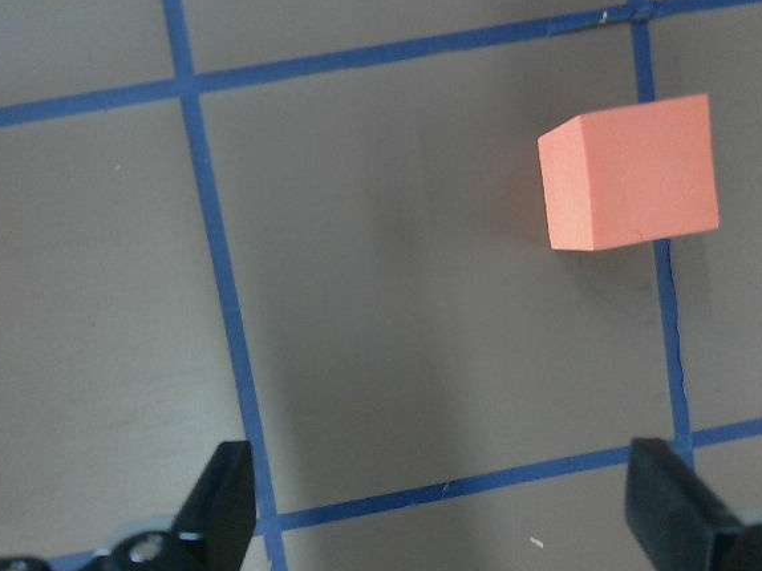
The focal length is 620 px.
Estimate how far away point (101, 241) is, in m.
0.326
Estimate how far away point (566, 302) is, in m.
0.345
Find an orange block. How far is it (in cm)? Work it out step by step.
Location: (629, 169)
Edges: (544, 189), (712, 162)
Span in the image = sqrt((712 - 544)^2 + (189 - 162)^2) = 170 px
Physical span ≈ 8.1 cm
Depth = focal length * physical span / span in the image = 620 * 8.1 / 170 = 29.5 cm
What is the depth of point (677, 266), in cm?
34.7
